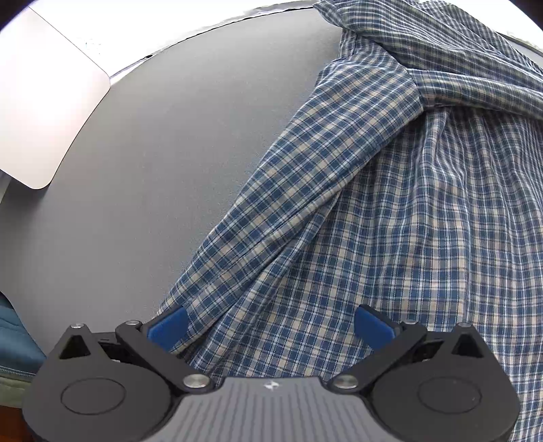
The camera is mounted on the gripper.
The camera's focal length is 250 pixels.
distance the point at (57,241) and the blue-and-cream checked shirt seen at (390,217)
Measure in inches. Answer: 18.2 inches.
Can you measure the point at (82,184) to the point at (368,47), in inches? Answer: 18.0 inches.
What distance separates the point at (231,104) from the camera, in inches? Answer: 10.5 inches.
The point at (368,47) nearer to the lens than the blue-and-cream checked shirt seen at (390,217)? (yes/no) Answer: No.
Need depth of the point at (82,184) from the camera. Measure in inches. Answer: 13.0 inches.
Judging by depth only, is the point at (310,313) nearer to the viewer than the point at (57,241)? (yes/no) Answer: Yes.
